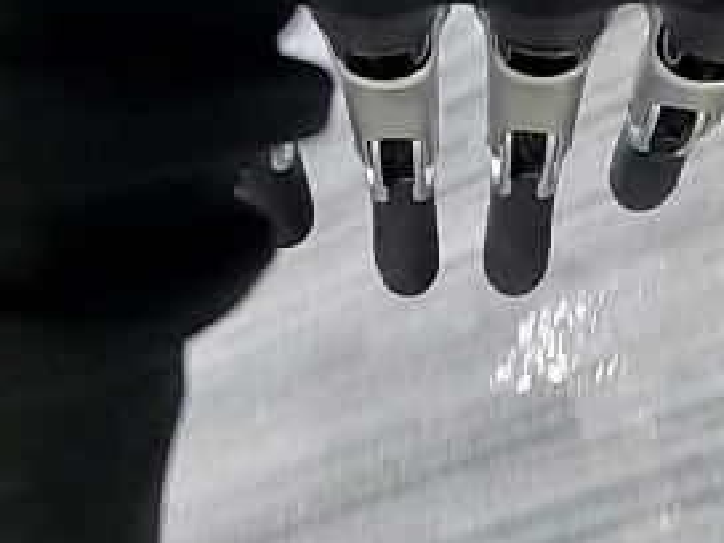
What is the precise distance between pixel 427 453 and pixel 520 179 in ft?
1.65

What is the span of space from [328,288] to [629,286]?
26.4 cm

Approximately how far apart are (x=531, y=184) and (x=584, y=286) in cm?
44.3

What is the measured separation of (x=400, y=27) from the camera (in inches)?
4.16

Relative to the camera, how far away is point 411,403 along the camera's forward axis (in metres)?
0.65

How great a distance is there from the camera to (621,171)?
17.0cm

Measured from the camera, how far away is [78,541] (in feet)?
0.19

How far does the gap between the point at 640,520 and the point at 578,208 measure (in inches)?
9.01

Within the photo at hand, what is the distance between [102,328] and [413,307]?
0.61 m

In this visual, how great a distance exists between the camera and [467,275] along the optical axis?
0.63 m

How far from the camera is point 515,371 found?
1.971ft

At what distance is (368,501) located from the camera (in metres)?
0.65

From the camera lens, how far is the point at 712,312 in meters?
0.53

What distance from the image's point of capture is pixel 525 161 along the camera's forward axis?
0.502 feet

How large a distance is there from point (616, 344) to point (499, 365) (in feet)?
0.30

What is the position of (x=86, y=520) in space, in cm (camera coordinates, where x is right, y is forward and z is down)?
(-1.9, 5.8, 1.7)

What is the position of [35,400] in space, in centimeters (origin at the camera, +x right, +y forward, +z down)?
(-2.0, 5.2, 0.8)

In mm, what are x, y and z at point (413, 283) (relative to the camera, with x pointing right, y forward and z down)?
(12, 186, 3)
